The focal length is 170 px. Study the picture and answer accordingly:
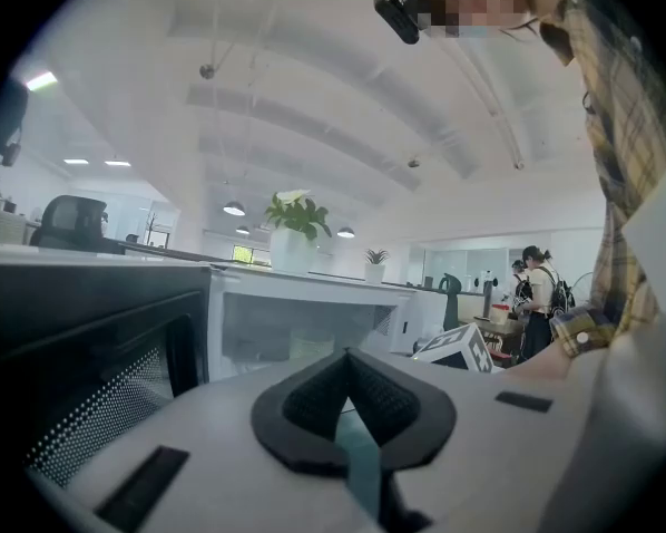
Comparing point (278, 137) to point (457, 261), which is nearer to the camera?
point (278, 137)

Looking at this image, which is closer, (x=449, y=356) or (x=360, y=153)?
(x=449, y=356)

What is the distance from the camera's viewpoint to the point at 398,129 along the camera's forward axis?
7.310ft

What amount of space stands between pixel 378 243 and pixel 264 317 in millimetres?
4793

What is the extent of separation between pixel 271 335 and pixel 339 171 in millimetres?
4083

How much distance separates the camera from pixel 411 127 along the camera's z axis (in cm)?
205.7

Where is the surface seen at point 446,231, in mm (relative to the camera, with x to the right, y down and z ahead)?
(2454, -760, 3153)

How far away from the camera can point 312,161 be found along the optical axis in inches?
135.08

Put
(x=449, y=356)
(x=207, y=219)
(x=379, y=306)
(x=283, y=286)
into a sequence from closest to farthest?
(x=449, y=356), (x=283, y=286), (x=379, y=306), (x=207, y=219)

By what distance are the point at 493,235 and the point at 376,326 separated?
348.7 cm

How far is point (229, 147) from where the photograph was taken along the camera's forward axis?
116.28 inches

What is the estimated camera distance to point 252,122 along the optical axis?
2409 millimetres

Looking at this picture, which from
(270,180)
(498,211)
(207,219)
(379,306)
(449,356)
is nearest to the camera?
(449,356)

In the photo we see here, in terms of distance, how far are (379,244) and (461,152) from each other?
3.18 m

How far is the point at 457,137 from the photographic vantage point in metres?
1.90

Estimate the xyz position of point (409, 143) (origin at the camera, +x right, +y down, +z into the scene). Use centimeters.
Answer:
(135.6, -224.3, 243.6)

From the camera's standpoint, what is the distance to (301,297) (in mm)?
216

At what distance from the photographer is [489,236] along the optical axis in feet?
7.75

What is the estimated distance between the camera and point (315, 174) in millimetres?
3851

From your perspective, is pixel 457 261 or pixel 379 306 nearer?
pixel 379 306

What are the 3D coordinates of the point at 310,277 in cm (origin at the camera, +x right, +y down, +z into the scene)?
(-3.1, 1.4, 22.4)

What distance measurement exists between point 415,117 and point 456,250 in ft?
12.09

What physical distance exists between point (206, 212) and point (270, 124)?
378.6 cm
